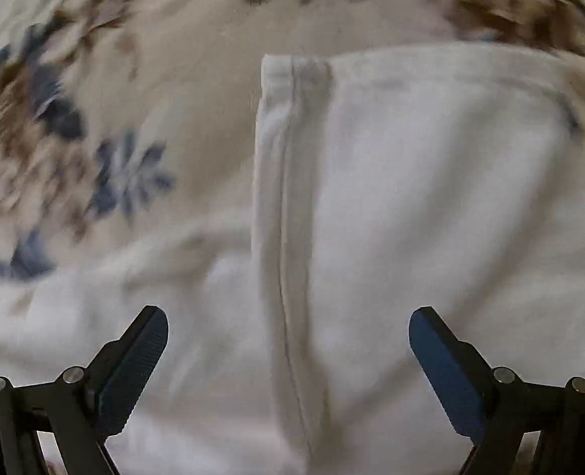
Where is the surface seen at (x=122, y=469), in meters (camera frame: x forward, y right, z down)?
(0.186, -0.146, 0.207)

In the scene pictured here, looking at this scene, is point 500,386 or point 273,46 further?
point 273,46

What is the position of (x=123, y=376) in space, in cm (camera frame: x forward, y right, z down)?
(7.5, -4.9, 4.1)

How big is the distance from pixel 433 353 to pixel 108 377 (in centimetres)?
10.0

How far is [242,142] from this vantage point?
201 millimetres

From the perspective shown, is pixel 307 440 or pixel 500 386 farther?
pixel 307 440

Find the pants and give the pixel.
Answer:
(442, 208)

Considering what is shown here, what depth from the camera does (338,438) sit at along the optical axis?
15.6cm

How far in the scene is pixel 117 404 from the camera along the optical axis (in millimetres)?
69

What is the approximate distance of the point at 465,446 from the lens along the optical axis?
0.474 ft

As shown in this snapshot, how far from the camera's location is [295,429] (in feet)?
0.500

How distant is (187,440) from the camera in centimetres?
17.0

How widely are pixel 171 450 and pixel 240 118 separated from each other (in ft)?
0.796

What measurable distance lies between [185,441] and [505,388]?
0.639 feet

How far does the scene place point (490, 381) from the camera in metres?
0.067

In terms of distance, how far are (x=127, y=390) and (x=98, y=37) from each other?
0.992 feet

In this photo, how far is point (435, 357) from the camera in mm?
90

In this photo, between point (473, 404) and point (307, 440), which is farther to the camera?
point (307, 440)
